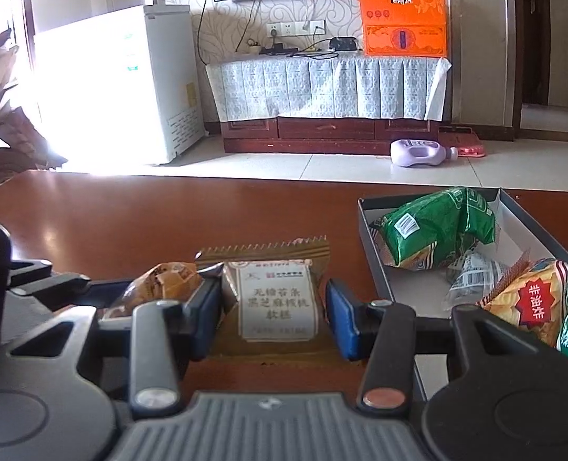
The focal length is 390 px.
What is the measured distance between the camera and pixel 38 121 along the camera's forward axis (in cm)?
213.5

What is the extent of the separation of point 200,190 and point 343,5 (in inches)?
76.74

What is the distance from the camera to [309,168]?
6.181 feet

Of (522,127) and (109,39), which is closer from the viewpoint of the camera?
(109,39)

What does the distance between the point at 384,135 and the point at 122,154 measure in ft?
4.882

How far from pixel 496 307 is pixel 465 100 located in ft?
7.404

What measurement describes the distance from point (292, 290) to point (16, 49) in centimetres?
152.3

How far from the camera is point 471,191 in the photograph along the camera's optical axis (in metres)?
0.317

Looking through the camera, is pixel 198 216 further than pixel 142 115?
No

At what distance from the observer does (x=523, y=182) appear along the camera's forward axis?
1553 mm

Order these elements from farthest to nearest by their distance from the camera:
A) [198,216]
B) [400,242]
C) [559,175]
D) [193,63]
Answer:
1. [193,63]
2. [559,175]
3. [198,216]
4. [400,242]

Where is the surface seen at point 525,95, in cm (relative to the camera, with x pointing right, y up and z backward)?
(234.3, 122.9, -306.3)

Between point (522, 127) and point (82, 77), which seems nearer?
point (82, 77)

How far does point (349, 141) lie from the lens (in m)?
1.978

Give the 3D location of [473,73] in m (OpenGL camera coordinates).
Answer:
(1.122, 0.894, -1.960)

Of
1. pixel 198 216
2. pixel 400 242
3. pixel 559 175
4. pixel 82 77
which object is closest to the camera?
pixel 400 242

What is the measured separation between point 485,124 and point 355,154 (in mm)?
895

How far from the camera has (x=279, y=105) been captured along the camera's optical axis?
1.971 metres

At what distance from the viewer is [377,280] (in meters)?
0.324

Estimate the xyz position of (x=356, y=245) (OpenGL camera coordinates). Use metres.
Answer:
(0.076, -0.016, -0.408)

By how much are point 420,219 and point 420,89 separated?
5.348 ft

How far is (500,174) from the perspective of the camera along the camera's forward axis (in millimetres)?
1656

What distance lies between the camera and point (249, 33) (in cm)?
221.8
